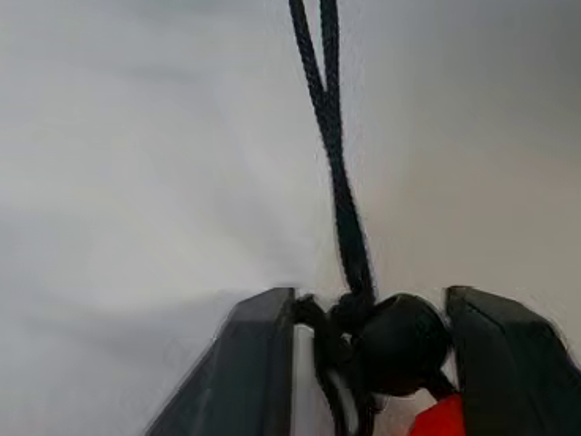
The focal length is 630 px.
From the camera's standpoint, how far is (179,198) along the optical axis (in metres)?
0.122

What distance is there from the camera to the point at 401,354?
9.6 centimetres

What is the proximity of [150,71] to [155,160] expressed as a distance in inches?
0.95

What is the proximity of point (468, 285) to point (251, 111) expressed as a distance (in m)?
0.059

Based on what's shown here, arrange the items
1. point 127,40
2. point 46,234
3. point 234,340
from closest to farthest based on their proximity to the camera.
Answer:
point 234,340, point 46,234, point 127,40

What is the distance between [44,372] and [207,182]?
0.156 ft

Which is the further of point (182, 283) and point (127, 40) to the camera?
point (127, 40)

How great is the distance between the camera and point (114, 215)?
11.6cm

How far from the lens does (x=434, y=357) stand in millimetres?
99

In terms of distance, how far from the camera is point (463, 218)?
13.6 cm

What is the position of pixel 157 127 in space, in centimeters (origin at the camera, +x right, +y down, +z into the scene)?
(-2.7, -1.8, 13.1)

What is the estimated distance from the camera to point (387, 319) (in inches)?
3.97

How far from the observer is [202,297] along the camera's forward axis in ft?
0.362

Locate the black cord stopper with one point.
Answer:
[403,346]

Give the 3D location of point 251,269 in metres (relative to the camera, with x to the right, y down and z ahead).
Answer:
(-0.007, 0.010, 0.115)

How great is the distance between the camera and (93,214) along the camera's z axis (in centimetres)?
11.6

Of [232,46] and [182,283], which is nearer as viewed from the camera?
[182,283]
